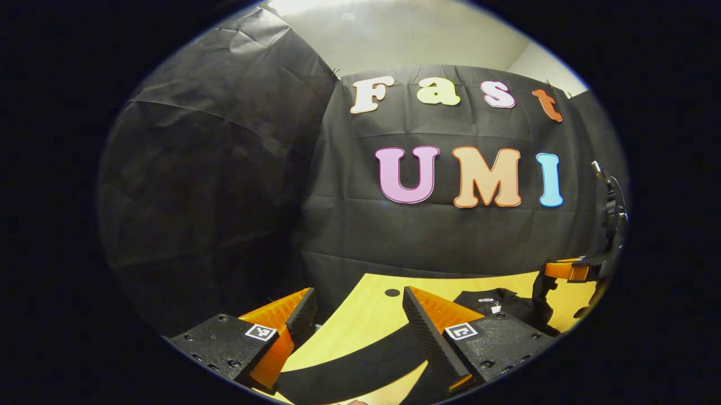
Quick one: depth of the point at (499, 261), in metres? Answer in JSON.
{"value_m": 0.593}

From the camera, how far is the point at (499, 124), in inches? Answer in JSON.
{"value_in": 21.4}

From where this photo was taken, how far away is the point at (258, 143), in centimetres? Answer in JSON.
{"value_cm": 48.5}

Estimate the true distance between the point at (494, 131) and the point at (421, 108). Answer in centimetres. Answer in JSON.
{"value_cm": 37.7}

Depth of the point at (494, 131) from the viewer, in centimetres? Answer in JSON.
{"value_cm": 56.4}

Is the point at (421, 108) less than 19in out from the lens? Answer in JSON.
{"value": false}

